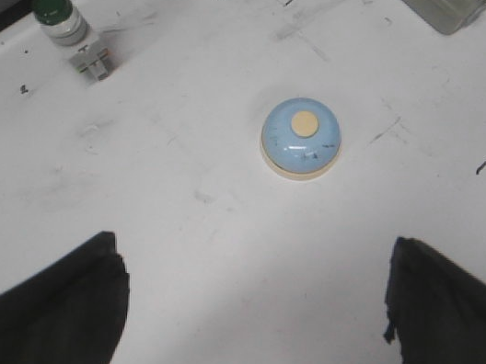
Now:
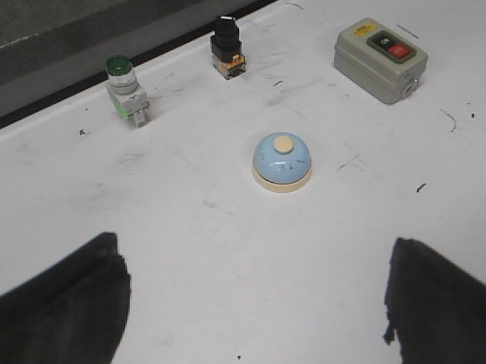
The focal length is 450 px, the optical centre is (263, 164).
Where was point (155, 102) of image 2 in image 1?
[119, 38]
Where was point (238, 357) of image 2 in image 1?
out of view
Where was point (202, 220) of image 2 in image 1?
[195, 221]
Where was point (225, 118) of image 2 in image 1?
[219, 61]
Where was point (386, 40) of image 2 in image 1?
out of view
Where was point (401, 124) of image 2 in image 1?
[462, 67]
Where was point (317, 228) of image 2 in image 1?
[343, 231]
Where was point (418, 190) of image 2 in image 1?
[478, 171]
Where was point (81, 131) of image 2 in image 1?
[23, 88]
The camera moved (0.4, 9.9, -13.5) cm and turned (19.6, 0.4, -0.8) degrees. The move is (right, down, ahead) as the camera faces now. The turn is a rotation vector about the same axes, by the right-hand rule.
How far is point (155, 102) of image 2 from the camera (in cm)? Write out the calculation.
Same point in image 1: (119, 38)
Lens distortion: small
Without the rotation = (119, 38) rotated by (-19.6, -0.4, 0.8) degrees = (121, 193)
Shift in y = 193 - 102 = 91 px
Pixels from centre = 193 - 164 = 29 px
Depth = (focal length * move down - pixels from centre * move ahead) / shift = (450 * 9.9 - 29 * (-13.5)) / 91 = (4455 - (-391.5)) / 91 = 4846.5 / 91 = 53.3 cm
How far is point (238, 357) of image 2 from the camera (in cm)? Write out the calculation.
Same point in image 1: out of view, so can't triangulate
Estimated depth ~ 36.4 cm
